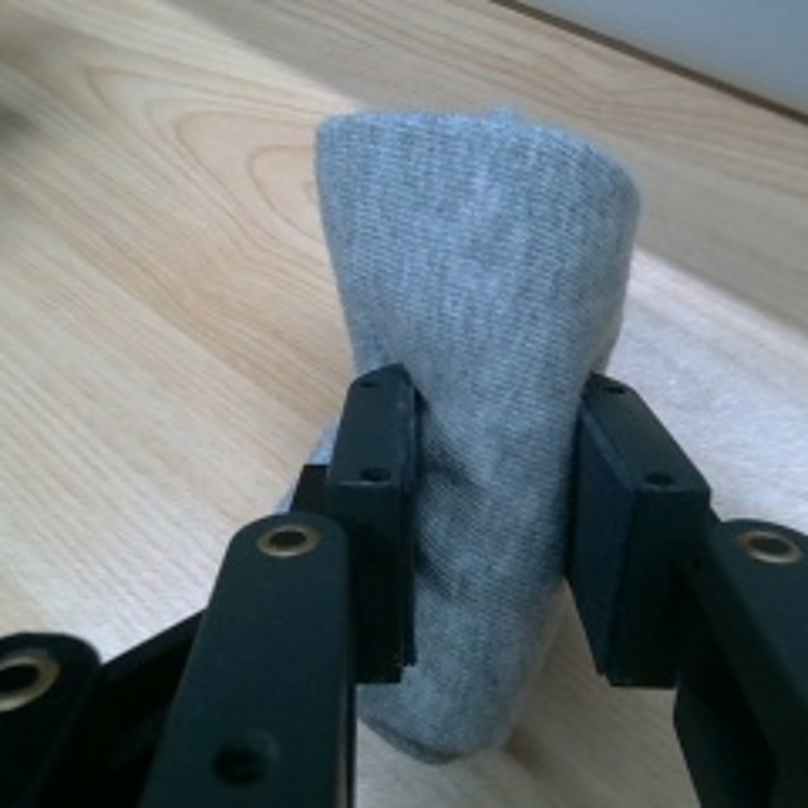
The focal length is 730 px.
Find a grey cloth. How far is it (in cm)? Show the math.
Pixel: (479, 210)
Opposite edges: (471, 116), (519, 700)
Size in pixels = √((519 − 471)² + (700 − 116)²) = 586 px
Physical size ≈ 6.8 cm
Distance from the camera = focal length × physical size ÷ size in pixels = 730 × 6.8 ÷ 586 = 8.5 cm
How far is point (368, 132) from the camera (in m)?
0.084
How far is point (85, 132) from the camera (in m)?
0.205
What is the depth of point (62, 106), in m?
0.213
